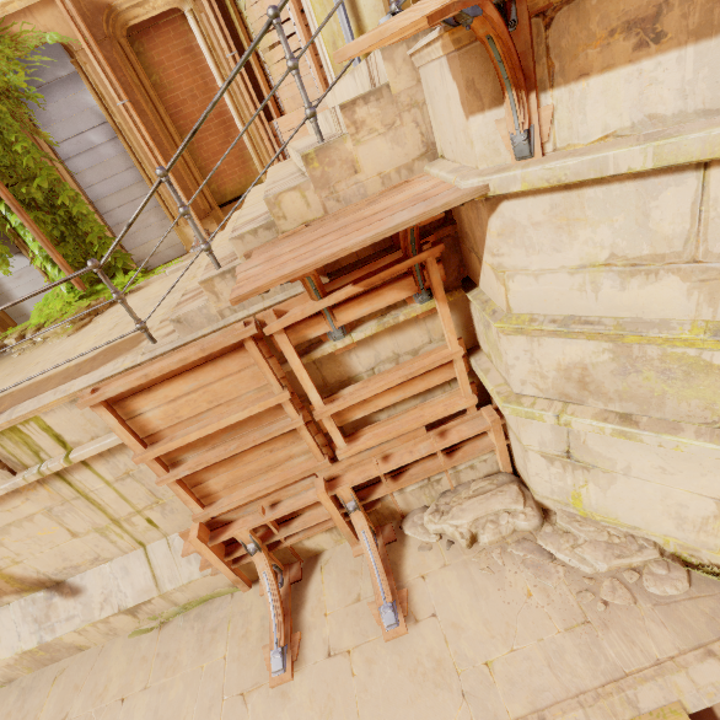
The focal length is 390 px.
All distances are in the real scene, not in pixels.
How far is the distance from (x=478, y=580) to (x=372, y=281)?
3.66m

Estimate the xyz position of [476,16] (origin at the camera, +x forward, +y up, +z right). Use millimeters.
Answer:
(1913, 1655, 560)

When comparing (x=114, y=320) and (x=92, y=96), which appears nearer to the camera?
(x=114, y=320)

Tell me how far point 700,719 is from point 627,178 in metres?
4.40

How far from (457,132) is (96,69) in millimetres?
7636

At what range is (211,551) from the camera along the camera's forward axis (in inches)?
198

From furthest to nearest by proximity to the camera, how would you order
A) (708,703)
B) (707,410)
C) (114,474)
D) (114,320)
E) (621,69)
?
(114,320), (114,474), (708,703), (707,410), (621,69)

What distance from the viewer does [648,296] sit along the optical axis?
277 cm

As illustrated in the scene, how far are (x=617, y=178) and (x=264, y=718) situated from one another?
596 cm

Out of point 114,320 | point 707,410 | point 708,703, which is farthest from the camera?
point 114,320

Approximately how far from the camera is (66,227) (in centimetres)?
782

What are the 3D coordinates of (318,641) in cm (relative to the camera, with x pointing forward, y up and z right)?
(468, -338, -49)

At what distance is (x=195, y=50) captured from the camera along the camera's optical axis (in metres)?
7.66

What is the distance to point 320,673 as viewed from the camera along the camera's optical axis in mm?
4410

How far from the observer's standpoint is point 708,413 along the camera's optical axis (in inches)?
116

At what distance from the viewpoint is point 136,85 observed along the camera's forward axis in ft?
24.3

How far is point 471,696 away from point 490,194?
4.55 meters

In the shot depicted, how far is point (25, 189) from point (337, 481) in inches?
309

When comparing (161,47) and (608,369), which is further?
(161,47)

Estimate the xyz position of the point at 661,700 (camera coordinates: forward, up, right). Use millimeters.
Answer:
(3324, -2881, 2548)

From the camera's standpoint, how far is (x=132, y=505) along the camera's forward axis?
16.7 feet

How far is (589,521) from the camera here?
14.9ft
